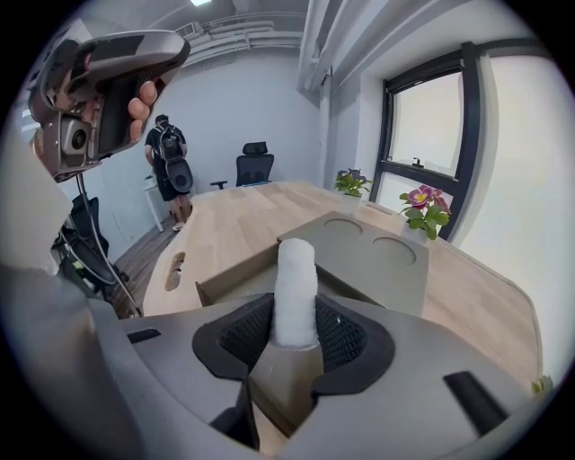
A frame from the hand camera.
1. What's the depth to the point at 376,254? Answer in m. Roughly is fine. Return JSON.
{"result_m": 0.2}
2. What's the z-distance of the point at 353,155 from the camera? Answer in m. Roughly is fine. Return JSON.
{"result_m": 1.3}
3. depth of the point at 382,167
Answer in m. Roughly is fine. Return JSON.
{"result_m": 1.2}
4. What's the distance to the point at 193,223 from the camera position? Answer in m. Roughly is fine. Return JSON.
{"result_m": 0.4}
